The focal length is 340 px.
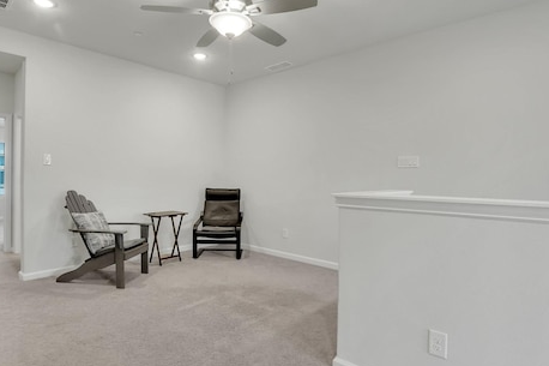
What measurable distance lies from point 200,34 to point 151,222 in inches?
102

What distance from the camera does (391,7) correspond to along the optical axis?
3098 millimetres

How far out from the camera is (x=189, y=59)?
434cm

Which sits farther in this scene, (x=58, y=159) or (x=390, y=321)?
(x=58, y=159)

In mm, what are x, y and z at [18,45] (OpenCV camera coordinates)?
(-2704, -1453, 3397)

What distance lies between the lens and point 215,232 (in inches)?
184

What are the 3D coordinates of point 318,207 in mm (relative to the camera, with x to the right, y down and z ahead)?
(561, 315, 4536)

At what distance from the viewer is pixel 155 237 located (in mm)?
4381

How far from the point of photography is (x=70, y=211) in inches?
141

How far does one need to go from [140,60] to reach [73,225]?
2242 mm

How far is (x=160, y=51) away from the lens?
158 inches

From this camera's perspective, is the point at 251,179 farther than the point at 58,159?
Yes

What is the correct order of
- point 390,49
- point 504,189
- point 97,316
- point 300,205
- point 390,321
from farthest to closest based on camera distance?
point 300,205 > point 390,49 > point 504,189 > point 97,316 > point 390,321

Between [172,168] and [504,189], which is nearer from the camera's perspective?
[504,189]

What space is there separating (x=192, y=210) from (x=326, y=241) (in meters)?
2.15

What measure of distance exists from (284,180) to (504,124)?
2621mm

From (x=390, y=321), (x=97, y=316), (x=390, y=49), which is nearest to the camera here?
(x=390, y=321)

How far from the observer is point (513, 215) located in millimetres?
1551

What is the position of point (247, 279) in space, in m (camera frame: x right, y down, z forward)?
(-0.32, 1.08, 3.85)

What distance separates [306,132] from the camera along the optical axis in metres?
4.67

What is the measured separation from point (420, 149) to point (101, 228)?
3.60 metres

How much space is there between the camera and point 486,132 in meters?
3.31

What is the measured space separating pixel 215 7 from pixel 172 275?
2863mm
